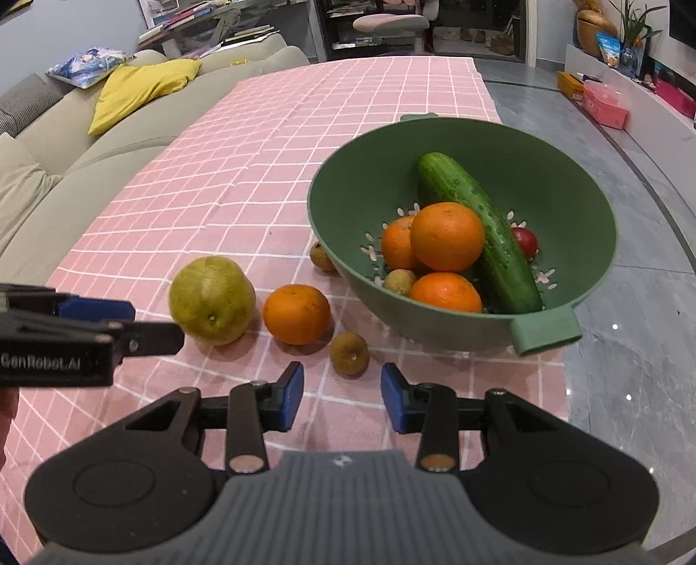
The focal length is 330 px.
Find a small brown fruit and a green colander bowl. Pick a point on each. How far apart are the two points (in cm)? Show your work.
Small brown fruit: pixel (349, 353), depth ≈ 19.2 cm
Green colander bowl: pixel (361, 183), depth ≈ 24.3 cm
Offset in the image plane ≈ 12.2 cm
Depth offset = 24.3 − 19.2 = 5.1 cm
Total distance = √(offset in the image plane² + depth offset²) = √(12.2² + 5.1²) = 13.2 cm
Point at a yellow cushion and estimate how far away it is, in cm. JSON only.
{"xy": [139, 91], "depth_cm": 87.9}
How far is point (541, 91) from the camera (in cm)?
145.9
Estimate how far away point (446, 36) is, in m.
2.699
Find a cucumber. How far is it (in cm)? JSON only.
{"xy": [500, 243], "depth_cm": 19.2}
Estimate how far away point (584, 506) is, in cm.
3.6
